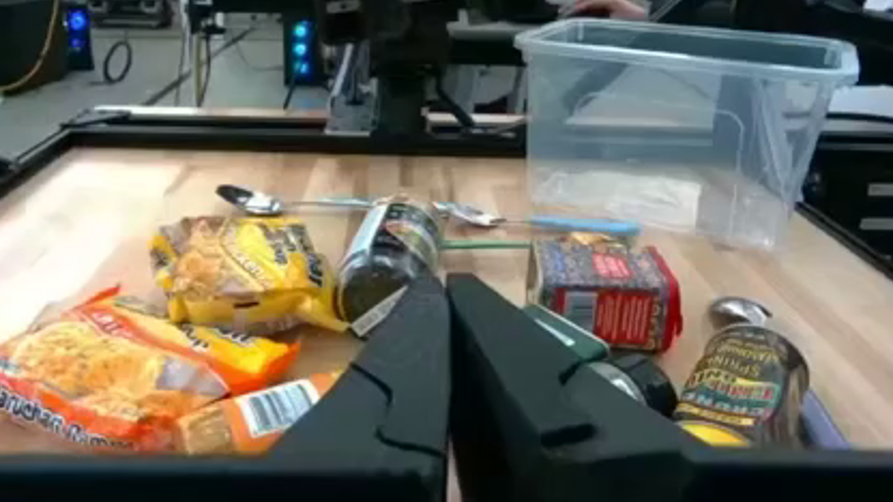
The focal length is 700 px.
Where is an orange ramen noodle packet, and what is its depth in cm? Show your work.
Position in the image: (80, 378)
Opposite edges: (62, 436), (124, 309)
Size in pixels = √((124 - 62)² + (436 - 309)²) = 141 px
Actual size ≈ 7.2 cm
Depth = focal length × actual size / size in pixels = 700 × 7.2 / 141 = 35.7 cm
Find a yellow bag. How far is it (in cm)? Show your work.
Position in the image: (243, 273)
Opposite edges: (155, 275), (331, 275)
Size in pixels = 331 - 155 = 176 px
Actual size ≈ 10.6 cm
Depth = focal length × actual size / size in pixels = 700 × 10.6 / 176 = 42.2 cm
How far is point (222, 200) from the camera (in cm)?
63.9
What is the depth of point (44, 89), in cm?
459.8
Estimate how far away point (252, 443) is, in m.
0.284
